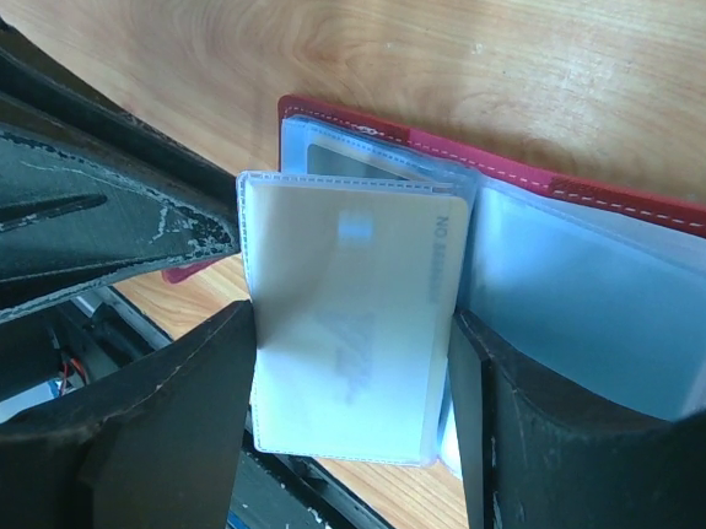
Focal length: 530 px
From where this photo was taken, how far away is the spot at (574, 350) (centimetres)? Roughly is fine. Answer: 13 centimetres
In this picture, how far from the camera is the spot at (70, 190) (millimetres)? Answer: 131 millimetres
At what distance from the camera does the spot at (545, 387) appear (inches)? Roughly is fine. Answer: 3 inches
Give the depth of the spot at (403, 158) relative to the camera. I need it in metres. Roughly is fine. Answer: 0.14 metres
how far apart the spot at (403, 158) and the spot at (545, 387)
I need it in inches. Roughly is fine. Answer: 3 inches
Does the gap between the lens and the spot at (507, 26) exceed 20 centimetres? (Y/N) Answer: N
